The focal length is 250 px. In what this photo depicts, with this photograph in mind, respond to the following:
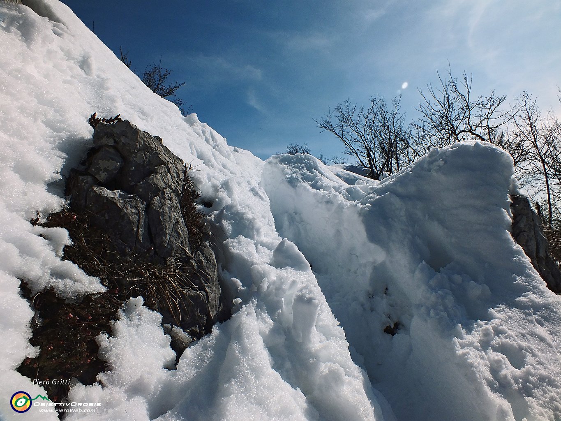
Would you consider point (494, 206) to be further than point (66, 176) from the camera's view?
Yes

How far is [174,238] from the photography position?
298cm

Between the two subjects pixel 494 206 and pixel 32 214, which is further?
pixel 494 206

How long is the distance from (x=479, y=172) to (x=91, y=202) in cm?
527

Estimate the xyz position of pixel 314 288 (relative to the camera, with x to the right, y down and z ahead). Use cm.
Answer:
(44, 101, 323)

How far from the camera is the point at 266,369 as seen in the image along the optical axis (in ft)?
7.82

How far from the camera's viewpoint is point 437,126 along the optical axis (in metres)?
16.0

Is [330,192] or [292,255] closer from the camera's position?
[292,255]

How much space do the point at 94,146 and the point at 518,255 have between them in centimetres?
559

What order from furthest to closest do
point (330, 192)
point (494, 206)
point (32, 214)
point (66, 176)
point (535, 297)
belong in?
point (330, 192) > point (494, 206) > point (535, 297) > point (66, 176) > point (32, 214)

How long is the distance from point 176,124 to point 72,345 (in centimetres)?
445

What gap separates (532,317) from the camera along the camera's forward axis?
295 cm

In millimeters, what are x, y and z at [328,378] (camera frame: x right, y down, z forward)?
(492, 1713, 2542)

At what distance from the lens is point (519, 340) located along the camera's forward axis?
9.13 ft

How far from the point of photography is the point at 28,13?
3.40 meters

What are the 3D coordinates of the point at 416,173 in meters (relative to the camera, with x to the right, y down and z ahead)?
(2.38, -0.65, 4.35)

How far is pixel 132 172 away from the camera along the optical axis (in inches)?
116

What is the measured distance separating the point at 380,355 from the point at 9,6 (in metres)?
6.90

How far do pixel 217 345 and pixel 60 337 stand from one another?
129 cm

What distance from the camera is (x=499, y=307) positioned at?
10.1ft

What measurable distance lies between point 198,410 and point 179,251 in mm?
1598

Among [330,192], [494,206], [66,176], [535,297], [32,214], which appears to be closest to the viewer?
[32,214]

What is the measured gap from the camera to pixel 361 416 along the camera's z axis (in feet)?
7.87
